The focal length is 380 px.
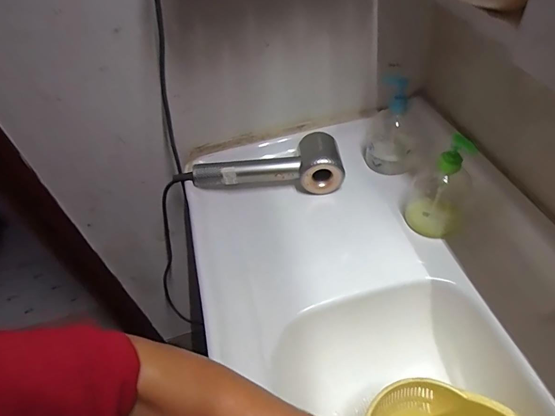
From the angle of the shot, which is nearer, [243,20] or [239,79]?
[243,20]

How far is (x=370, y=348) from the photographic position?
52.8 cm

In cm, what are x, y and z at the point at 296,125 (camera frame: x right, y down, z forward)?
(3.9, -16.3, 74.1)

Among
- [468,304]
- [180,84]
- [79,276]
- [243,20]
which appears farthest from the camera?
[79,276]

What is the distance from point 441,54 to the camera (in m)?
0.672

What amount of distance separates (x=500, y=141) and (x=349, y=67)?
306 millimetres

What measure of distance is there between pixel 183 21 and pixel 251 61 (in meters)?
0.146

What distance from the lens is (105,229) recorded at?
2.783 ft

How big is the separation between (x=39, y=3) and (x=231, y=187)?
1.221ft

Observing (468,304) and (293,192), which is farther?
(293,192)

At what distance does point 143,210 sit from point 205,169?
0.244m

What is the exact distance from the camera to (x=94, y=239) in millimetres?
866

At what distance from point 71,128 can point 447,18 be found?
0.660 m

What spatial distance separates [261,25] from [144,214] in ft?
1.573

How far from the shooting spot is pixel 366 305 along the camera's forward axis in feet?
1.735

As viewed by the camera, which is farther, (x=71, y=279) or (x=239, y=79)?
(x=71, y=279)

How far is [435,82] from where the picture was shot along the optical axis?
69.8 cm

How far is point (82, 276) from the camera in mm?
976

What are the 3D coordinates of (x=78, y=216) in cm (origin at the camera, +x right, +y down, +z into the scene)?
(-41.2, 1.7, 79.7)

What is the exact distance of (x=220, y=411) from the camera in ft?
1.072

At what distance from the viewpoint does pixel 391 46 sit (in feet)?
2.273

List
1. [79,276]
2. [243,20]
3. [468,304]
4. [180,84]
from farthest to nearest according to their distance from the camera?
[79,276]
[180,84]
[243,20]
[468,304]

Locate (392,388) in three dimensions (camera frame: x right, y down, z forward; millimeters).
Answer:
(135, 210, 433)
